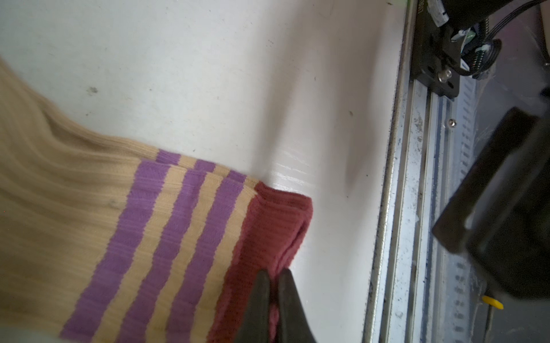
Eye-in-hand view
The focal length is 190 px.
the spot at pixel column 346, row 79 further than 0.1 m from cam yes
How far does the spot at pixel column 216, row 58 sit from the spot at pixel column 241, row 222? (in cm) roughly 11 cm
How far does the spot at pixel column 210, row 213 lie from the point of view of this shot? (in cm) roughly 11 cm
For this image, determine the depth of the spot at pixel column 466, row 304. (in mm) roughly 196 mm
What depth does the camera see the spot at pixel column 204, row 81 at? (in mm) roughly 127 mm
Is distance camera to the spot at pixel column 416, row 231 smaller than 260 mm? yes
